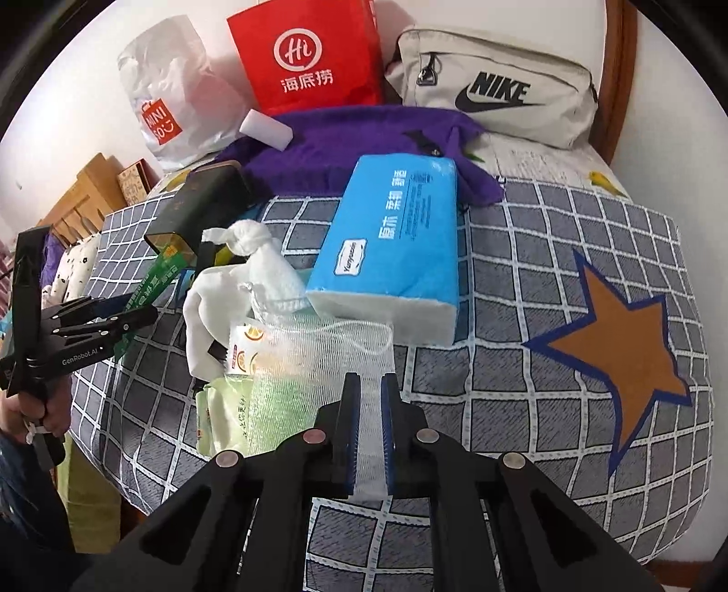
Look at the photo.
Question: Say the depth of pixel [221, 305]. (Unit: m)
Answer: 0.165

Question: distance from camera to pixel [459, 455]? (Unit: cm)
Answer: 6.8

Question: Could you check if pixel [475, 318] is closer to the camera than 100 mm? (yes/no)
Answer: No.

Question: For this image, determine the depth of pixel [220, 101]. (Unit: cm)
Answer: 35.4

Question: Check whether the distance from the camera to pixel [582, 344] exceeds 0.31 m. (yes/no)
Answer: No.

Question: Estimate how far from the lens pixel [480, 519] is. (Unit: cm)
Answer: 4.5

